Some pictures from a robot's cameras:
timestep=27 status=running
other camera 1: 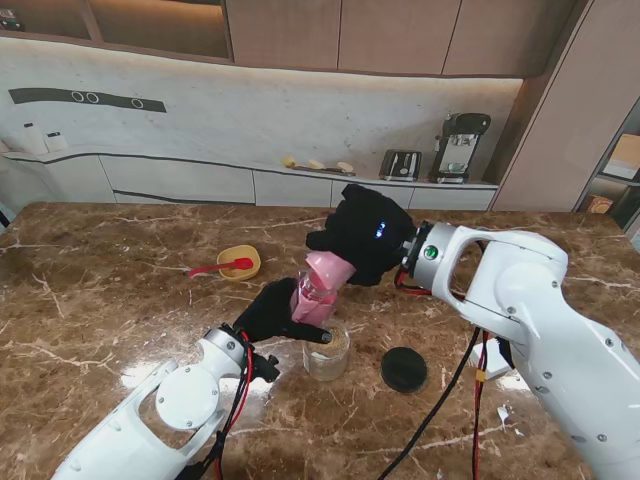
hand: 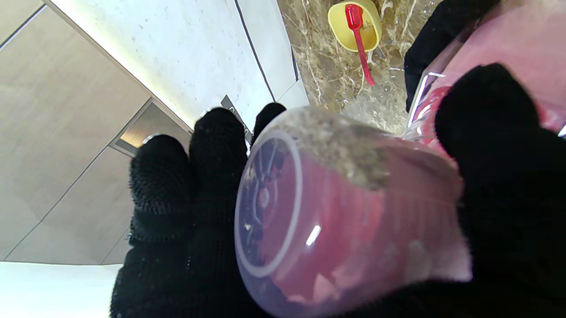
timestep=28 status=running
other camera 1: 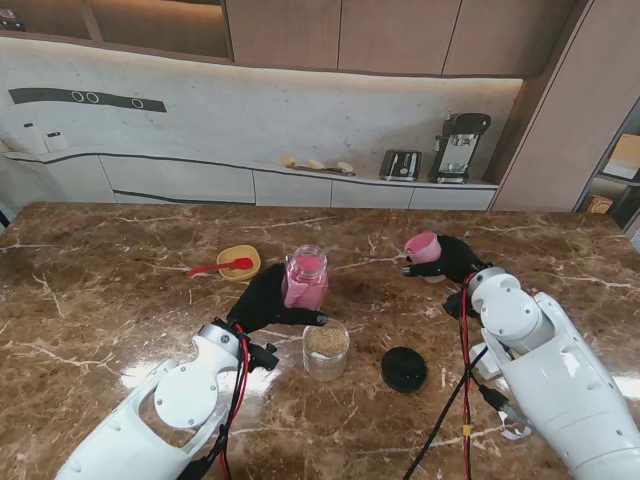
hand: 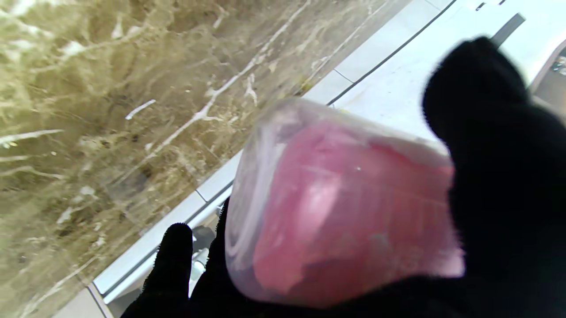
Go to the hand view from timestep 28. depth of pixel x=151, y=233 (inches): 17
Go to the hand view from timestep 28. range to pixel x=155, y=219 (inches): 15
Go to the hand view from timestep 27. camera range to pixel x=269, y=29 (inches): 29
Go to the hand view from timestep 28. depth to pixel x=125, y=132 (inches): 8
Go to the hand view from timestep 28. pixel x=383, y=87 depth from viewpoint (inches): 25
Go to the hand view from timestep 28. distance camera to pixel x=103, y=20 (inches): 5
